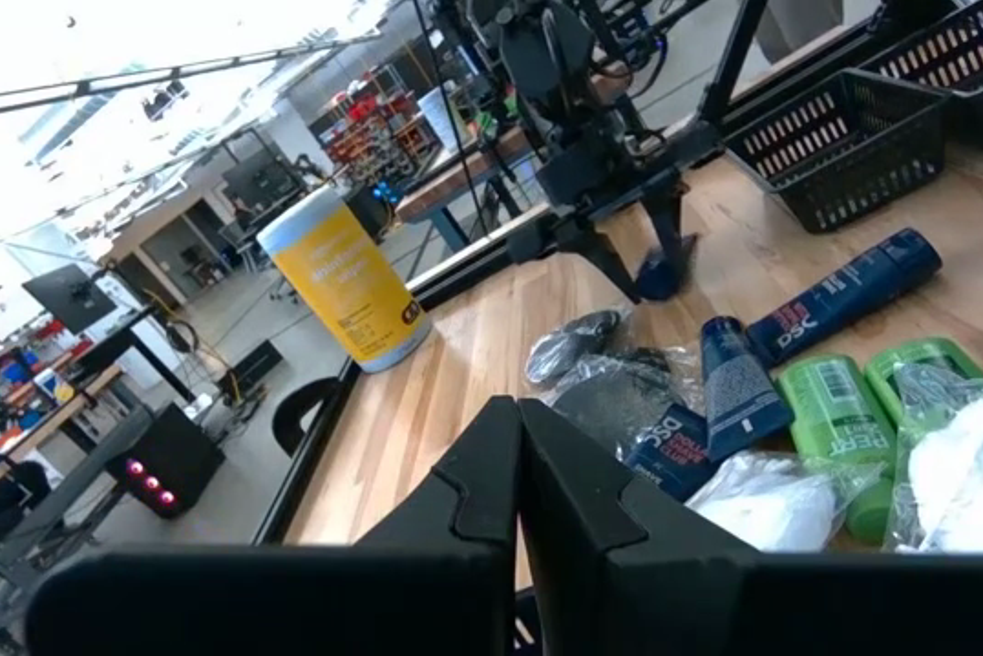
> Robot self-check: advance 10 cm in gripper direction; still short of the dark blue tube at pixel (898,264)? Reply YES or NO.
YES
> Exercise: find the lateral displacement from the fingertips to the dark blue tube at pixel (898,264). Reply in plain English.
The arm's lateral step to align the jaws with the dark blue tube at pixel (898,264) is 22.5 cm to the right.
